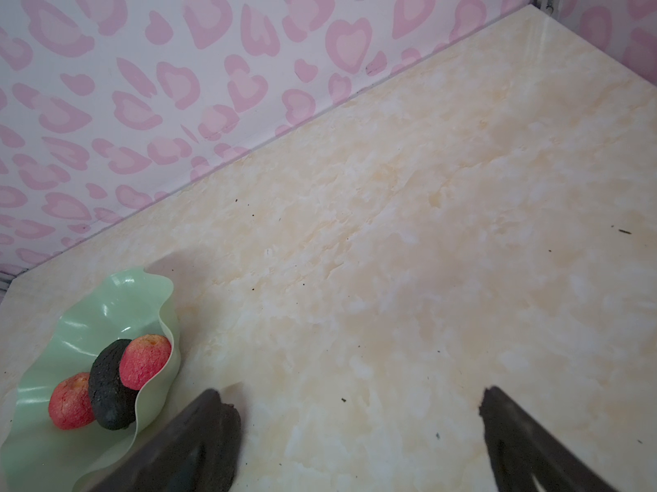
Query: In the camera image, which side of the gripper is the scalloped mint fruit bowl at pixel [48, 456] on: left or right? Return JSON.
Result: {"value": "left"}
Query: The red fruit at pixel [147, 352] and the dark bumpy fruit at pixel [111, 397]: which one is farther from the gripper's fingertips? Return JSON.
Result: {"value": "dark bumpy fruit"}
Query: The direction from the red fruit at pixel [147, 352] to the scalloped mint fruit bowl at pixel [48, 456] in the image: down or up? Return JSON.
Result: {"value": "down"}
